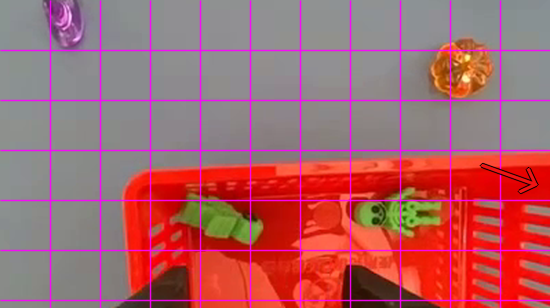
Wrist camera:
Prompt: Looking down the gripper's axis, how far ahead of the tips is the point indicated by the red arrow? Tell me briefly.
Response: That'd be 58 millimetres.

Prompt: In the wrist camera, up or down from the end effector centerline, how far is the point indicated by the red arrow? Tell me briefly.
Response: It's 9 millimetres up.

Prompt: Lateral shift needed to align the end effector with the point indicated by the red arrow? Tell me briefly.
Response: My estimate is 100 millimetres to the right.

